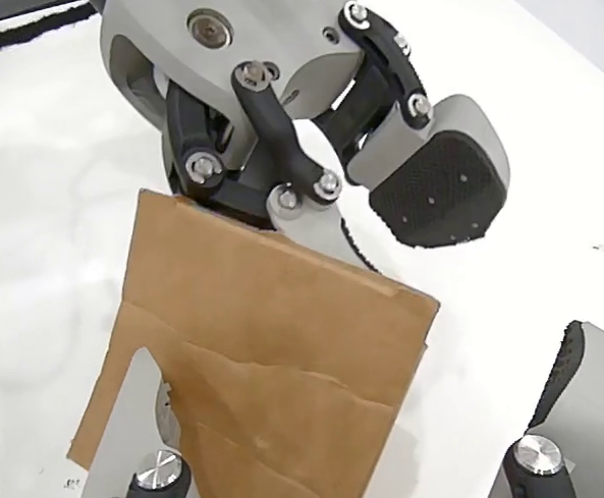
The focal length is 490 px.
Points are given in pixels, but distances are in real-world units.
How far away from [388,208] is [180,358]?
10.2 centimetres

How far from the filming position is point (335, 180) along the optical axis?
14.5 cm

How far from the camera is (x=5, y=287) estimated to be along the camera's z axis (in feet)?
0.893

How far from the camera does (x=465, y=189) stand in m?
0.166

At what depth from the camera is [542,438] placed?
0.078 metres

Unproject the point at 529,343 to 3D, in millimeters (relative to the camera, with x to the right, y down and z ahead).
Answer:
(115, 51, 243)

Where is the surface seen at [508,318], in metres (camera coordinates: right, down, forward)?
(0.106, 0.039, 0.253)

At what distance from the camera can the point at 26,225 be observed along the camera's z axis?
0.299 metres

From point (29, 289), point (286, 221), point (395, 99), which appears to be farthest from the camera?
point (29, 289)

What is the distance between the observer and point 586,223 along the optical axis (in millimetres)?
295

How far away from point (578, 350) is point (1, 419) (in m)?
0.244

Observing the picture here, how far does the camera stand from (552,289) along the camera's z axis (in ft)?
0.867

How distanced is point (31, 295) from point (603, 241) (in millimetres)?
326

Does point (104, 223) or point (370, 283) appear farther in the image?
point (104, 223)

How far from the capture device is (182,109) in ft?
0.476

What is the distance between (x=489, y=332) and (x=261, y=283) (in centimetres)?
16.4

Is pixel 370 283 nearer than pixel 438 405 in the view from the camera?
Yes

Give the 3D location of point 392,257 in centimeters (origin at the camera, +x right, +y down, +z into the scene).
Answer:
(4.5, 0.7, 28.0)

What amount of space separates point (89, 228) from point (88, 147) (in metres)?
0.068

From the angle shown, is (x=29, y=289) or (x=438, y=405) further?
(x=29, y=289)

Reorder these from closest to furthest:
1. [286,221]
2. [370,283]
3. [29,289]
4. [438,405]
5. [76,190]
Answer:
[370,283], [286,221], [438,405], [29,289], [76,190]

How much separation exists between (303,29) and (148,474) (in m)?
0.126

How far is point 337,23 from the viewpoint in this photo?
0.519 feet
